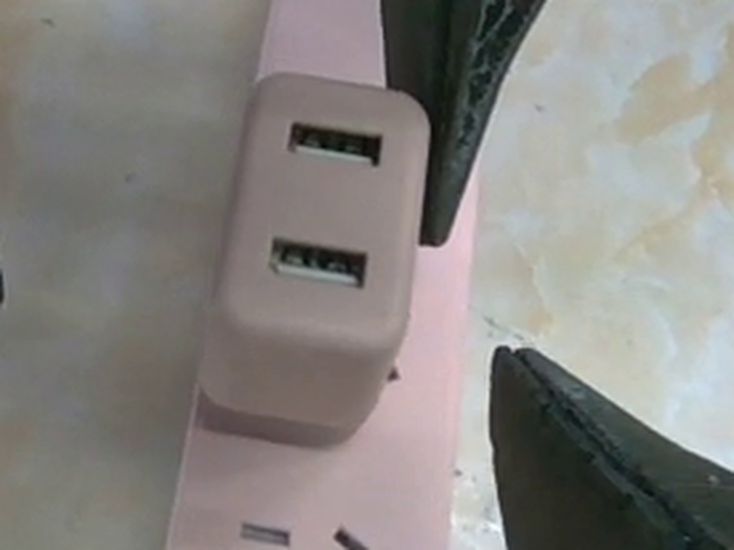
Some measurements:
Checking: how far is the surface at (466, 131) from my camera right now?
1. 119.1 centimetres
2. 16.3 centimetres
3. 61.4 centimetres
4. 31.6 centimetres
2.

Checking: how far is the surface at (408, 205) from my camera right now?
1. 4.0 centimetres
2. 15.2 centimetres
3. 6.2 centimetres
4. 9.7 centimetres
2.

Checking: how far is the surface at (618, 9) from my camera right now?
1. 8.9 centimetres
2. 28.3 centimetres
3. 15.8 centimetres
2.

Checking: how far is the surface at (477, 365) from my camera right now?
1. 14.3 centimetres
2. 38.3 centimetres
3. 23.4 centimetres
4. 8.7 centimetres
3.

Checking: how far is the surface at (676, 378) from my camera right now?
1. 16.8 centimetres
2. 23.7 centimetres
2.

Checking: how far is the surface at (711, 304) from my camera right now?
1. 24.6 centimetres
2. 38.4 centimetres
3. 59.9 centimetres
1.

